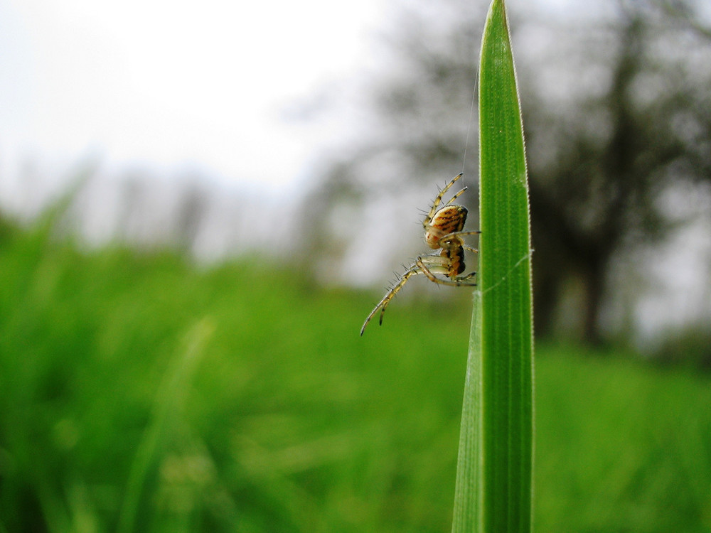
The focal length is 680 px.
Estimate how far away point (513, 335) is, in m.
0.03
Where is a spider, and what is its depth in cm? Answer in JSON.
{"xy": [441, 240], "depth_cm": 5.4}
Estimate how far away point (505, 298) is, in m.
0.03
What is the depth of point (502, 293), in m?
0.03
